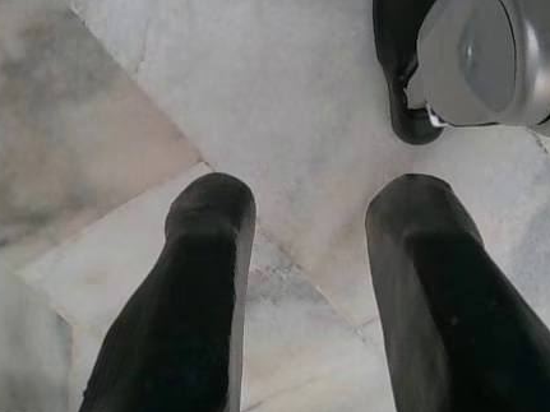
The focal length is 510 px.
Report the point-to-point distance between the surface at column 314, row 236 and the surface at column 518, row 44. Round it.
42 cm
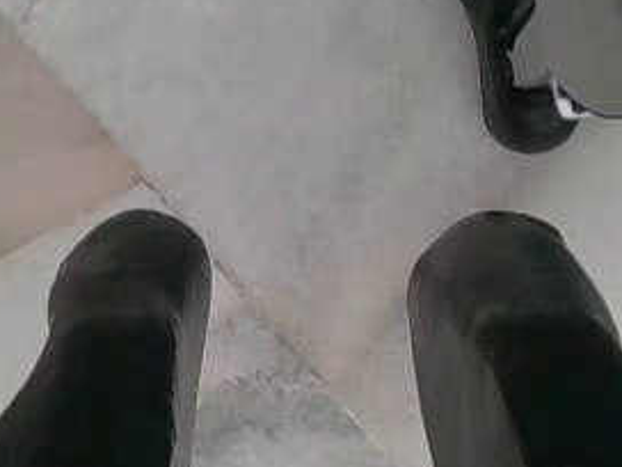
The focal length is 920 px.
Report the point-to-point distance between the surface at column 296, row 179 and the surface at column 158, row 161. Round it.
9 cm
